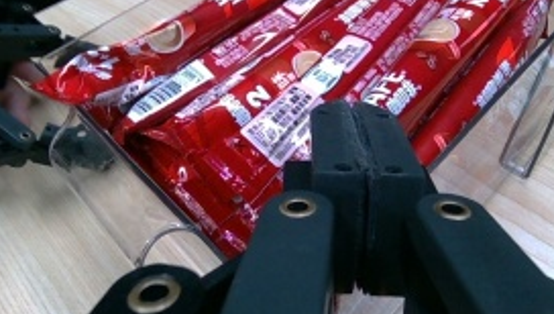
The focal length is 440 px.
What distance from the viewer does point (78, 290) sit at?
0.223 metres

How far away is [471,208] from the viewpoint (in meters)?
0.071

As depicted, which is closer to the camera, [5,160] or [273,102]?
[273,102]

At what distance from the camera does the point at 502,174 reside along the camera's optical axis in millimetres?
206

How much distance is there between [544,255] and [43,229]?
0.252 meters

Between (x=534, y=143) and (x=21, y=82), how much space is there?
11.53 inches

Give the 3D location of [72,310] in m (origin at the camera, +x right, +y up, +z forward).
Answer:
(-0.094, -0.071, 0.218)

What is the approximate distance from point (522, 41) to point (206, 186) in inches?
4.61

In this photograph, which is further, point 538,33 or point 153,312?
point 538,33

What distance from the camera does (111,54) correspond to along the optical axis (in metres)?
0.160

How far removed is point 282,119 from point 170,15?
0.312 feet

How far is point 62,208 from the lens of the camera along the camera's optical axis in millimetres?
256

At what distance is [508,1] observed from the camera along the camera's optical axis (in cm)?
15.1

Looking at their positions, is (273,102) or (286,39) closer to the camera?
(273,102)

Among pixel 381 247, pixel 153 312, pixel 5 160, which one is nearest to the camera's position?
pixel 153 312

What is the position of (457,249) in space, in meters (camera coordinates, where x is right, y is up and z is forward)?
(0.026, -0.013, 0.062)

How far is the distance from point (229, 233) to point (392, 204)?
0.198 ft

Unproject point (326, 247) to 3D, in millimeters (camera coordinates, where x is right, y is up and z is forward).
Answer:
(7, -13, 64)

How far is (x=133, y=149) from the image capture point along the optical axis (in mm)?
171

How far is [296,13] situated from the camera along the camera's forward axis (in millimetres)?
176

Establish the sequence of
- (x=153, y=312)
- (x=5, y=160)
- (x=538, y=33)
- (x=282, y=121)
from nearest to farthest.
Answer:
1. (x=153, y=312)
2. (x=282, y=121)
3. (x=538, y=33)
4. (x=5, y=160)

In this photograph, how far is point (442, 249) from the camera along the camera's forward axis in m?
0.063

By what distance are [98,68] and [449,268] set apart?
13.9cm
